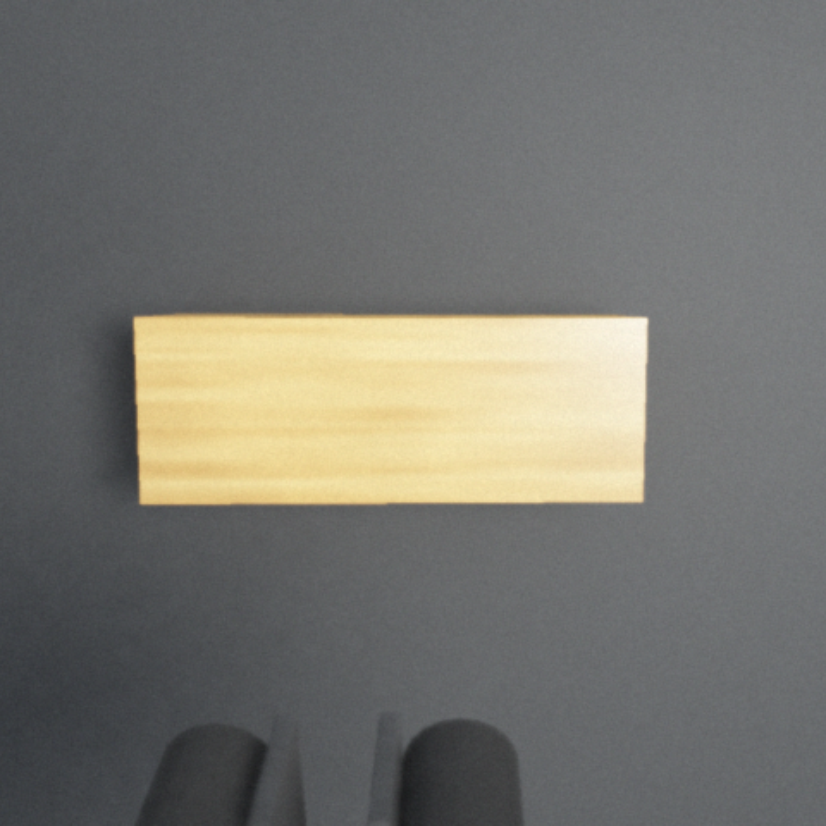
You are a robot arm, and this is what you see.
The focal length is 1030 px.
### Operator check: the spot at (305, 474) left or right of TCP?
left

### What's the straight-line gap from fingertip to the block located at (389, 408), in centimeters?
11.5 centimeters

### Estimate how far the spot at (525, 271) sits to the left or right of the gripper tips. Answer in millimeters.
right: 28 millimeters

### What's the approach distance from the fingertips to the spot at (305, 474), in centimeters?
11.1 centimeters

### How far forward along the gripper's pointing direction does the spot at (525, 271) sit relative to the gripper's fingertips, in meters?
0.159 meters

